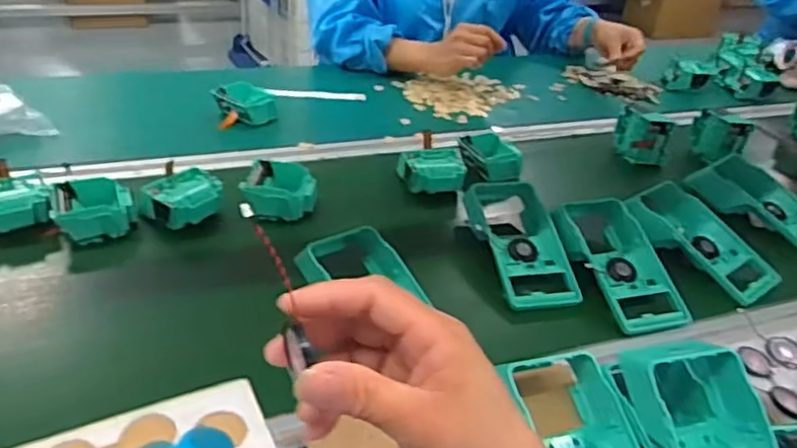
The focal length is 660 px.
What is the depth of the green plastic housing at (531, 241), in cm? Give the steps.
Endpoints: (490, 183), (553, 308)
Real size: about 15.8 cm
Apparent size = sqrt((553 - 490)^2 + (308 - 183)^2) = 140 px
Distance from the camera = focal length * real size / apparent size = 660 * 15.8 / 140 = 74.5 cm
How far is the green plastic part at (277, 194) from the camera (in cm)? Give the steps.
Endpoints: (238, 188), (317, 188)
Real size: about 9.3 cm
Apparent size = 317 - 238 = 79 px
Distance from the camera = focal length * real size / apparent size = 660 * 9.3 / 79 = 77.7 cm
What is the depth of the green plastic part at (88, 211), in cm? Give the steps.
Endpoints: (50, 211), (135, 211)
Real size: about 9.5 cm
Apparent size = 135 - 50 = 85 px
Distance from the camera = focal length * real size / apparent size = 660 * 9.5 / 85 = 73.8 cm
